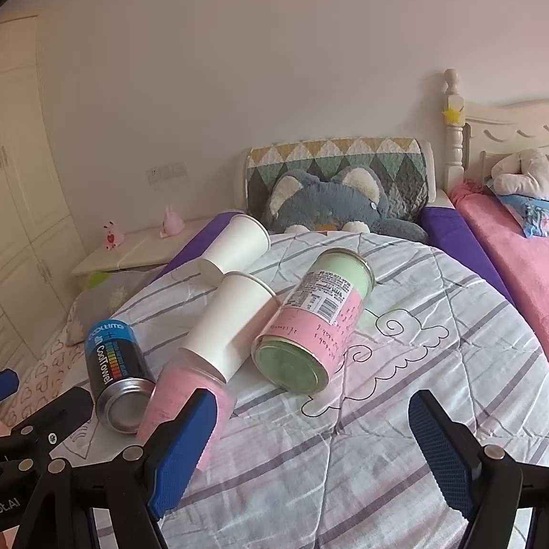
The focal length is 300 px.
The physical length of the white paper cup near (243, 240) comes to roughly 10.9 centimetres.
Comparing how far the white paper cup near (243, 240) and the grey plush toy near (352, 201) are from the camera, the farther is the grey plush toy.
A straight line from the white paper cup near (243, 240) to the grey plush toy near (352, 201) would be 59.9 centimetres long.
